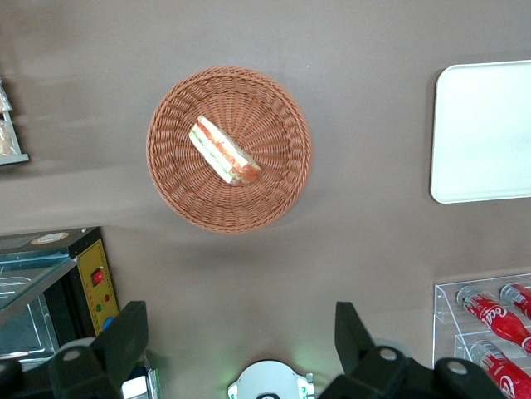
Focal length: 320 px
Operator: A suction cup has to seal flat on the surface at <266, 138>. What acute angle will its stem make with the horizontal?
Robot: 89 deg
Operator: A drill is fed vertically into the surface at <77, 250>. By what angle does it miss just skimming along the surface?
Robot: 5 deg
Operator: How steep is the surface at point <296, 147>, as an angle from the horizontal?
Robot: 54 deg
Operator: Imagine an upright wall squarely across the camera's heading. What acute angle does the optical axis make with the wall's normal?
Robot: 76 deg
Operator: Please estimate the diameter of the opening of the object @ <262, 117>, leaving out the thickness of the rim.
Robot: 273 mm
